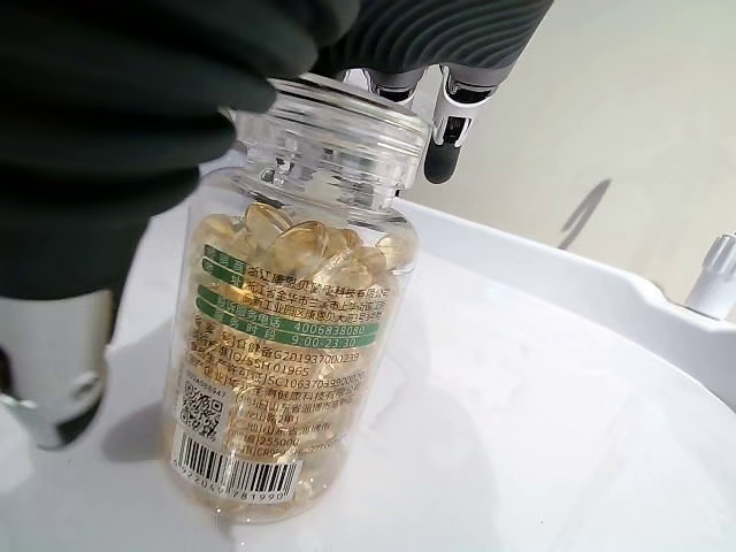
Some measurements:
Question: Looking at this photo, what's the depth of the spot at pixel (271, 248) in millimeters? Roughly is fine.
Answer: 71 millimeters

